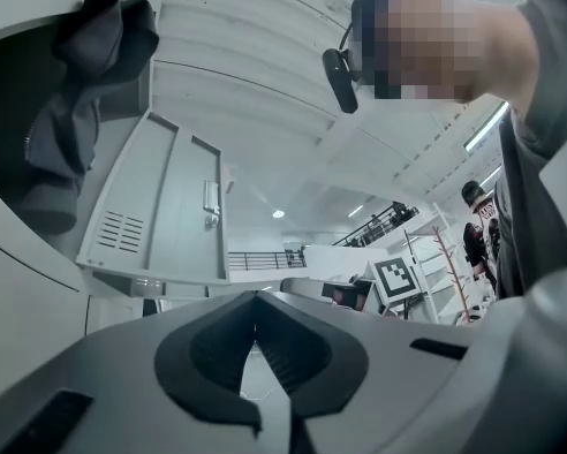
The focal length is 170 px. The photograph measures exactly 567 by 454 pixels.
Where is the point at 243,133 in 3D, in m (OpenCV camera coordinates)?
(-0.382, -0.949, 1.567)

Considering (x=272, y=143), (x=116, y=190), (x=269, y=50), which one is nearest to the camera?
(x=116, y=190)

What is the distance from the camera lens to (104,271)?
167mm

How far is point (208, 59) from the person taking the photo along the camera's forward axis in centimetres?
87.7

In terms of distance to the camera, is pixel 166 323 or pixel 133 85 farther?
pixel 133 85

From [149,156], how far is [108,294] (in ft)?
0.980

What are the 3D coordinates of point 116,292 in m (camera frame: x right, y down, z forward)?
(-0.331, 0.149, 0.256)

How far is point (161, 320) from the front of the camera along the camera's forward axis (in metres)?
0.064

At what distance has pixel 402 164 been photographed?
2.652 metres

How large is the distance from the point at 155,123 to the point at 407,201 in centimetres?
418.2

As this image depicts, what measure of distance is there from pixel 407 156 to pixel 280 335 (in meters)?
3.353

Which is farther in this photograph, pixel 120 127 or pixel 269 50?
pixel 269 50

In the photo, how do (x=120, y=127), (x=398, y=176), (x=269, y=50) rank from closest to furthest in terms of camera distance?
(x=120, y=127) → (x=269, y=50) → (x=398, y=176)

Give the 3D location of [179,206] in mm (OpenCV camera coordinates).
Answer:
(-212, -38, 315)

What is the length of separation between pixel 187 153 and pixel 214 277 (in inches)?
12.74

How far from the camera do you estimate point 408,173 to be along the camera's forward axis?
2816mm

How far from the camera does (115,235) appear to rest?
19.7 cm

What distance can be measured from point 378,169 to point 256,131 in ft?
6.824

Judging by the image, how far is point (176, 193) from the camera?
0.321m

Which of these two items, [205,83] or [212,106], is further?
[212,106]

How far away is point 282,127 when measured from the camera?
63.74 inches

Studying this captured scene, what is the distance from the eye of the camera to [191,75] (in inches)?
37.14

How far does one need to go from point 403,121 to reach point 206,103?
2349 mm
